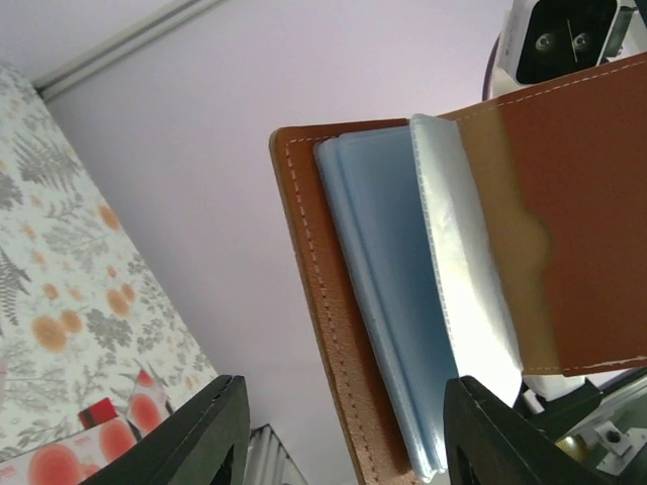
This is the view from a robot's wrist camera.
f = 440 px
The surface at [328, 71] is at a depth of 78cm.
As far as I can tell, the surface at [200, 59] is 77cm from the camera.
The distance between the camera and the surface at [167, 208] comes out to 80cm.
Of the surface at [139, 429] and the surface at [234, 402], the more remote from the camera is the surface at [139, 429].
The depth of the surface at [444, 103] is 78cm.
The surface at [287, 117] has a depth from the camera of 79cm.
